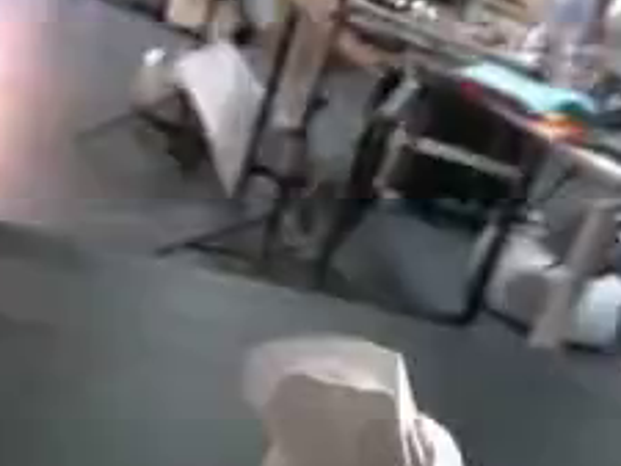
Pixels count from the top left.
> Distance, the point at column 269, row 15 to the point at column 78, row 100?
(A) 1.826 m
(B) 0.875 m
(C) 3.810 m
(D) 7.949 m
B
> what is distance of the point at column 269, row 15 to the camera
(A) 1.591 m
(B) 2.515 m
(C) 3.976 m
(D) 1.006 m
C
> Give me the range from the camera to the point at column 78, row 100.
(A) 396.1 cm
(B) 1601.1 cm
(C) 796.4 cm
A
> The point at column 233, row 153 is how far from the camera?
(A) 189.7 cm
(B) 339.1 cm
B
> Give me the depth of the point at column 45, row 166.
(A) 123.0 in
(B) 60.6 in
A
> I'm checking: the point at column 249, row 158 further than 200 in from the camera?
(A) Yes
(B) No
B
